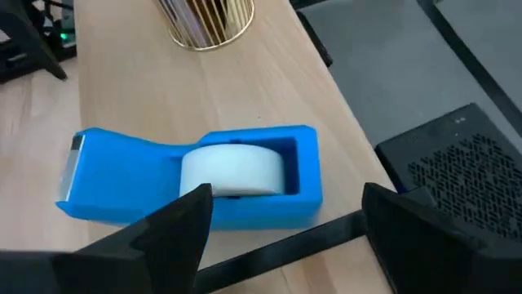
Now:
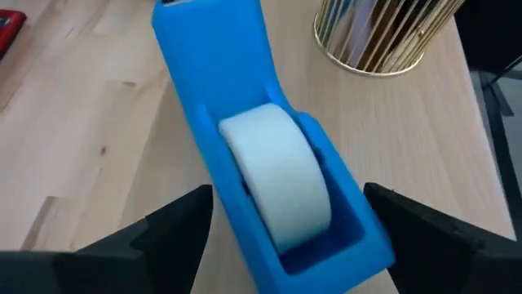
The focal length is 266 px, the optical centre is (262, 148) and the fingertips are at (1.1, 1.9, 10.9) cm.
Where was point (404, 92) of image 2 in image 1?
[250, 47]
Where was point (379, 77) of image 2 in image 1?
[228, 43]
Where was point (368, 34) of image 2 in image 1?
[197, 19]
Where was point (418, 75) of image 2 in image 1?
[257, 26]
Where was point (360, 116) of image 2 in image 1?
[223, 79]
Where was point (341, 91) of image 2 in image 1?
[204, 68]
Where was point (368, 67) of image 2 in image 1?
[217, 41]
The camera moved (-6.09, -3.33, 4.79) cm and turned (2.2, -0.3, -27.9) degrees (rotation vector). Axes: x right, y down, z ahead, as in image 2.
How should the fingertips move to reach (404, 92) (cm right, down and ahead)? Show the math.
Same point in image 1: (250, 47)
Lens distortion: small
With the camera's turn undone = (250, 47) rotated by (-2.2, 0.3, 27.9) degrees = (297, 64)
Parallax in x = 297 - 404 = -107 px
Pixels from centre = 297 - 262 = 35 px
Depth = (focal length × move right - pixels from centre × move ahead) / parallax = (266 × (-6.09) - 35 × 4.79) / (-107) = (-1619.94 - 167.65) / (-107) = -1787.59 / (-107) = 16.7 cm
Right of the camera = (x - centre x) × depth / focal length = (404 - 262) × 16.7 / 266 = 8.9 cm
Down from the camera = (y - centre y) × depth / focal length = (92 - 148) × 16.7 / 266 = -3.5 cm
From the fingertips = (right, down, depth) - fingertips = (8.9, -3.5, 16.7) - (1.1, 1.9, 10.9) = (7.8, -5.4, 5.8) cm
Is that point where the fingertips would close? no
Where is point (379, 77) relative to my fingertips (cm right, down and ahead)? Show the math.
Same point in image 1: (228, 43)
Lens distortion: small
With the camera's turn undone = (228, 43) rotated by (-2.2, 0.3, 27.9) degrees = (280, 51)
Parallax in x = 280 - 379 = -99 px
Pixels from centre = 280 - 262 = 18 px
Depth = (focal length × move right - pixels from centre × move ahead) / parallax = (266 × (-6.09) - 18 × 4.79) / (-99) = (-1619.94 - 86.22) / (-99) = -1706.16 / (-99) = 17.2 cm
Right of the camera = (x - centre x) × depth / focal length = (379 - 262) × 17.2 / 266 = 7.6 cm
Down from the camera = (y - centre y) × depth / focal length = (77 - 148) × 17.2 / 266 = -4.6 cm
From the fingertips = (right, down, depth) - fingertips = (7.6, -4.6, 17.2) - (1.1, 1.9, 10.9) = (6.5, -6.5, 6.3) cm
Is that point where the fingertips would close? no
